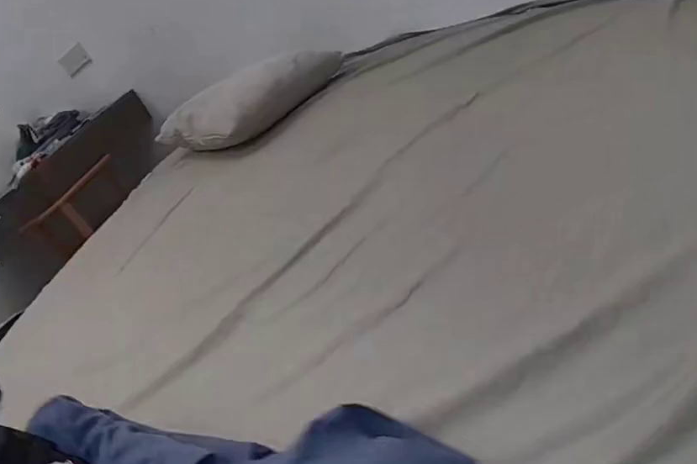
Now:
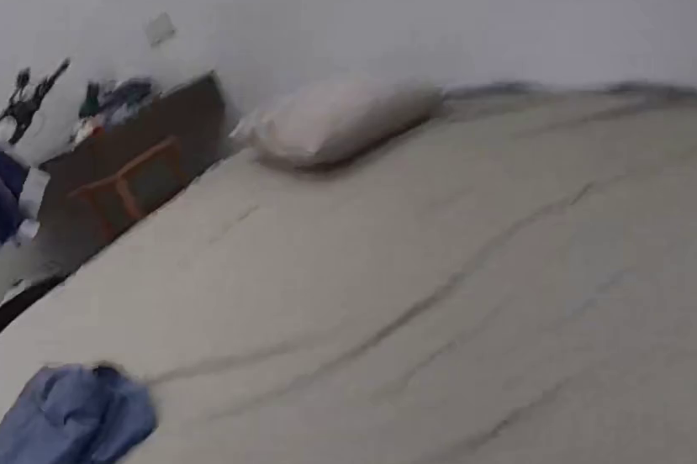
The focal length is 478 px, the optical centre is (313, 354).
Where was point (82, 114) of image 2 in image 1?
[19, 155]
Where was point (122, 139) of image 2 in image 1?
[60, 168]
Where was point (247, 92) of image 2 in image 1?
[168, 100]
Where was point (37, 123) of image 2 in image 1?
out of view
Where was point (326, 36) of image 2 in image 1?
[227, 29]
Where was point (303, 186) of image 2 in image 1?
[224, 165]
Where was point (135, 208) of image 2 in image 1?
[85, 227]
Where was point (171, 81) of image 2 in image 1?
[96, 105]
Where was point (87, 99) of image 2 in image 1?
[21, 140]
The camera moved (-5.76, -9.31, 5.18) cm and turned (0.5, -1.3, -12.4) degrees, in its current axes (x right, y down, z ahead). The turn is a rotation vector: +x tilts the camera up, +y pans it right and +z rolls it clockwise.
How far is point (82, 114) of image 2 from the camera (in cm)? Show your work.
Same point in image 1: (19, 155)
Lens distortion: too large to triangulate
Estimated depth ≈ 189.8 cm
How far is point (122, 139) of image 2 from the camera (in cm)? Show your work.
Same point in image 1: (60, 168)
Lens distortion: too large to triangulate
Estimated depth ≈ 139.4 cm
